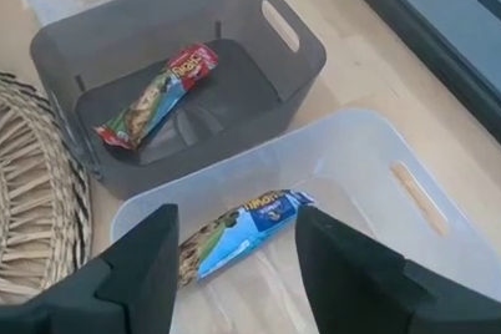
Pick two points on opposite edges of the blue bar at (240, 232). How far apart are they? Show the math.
Real span ≈ 3.3 cm
Edge pixels: (229, 212), (251, 251)
Span in the image = √((251 − 229)² + (251 − 212)²) = 45 px
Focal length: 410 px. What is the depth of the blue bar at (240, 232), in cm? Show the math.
Distance from the camera = focal length × real span ÷ span in the image = 410 × 3.3 ÷ 45 = 30.1 cm
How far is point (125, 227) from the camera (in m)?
0.25
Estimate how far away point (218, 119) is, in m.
0.36
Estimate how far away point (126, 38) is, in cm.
35.8
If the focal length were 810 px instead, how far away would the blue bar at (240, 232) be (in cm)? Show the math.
Distance from the camera = focal length × real span ÷ span in the image = 810 × 3.3 ÷ 45 = 59.4 cm
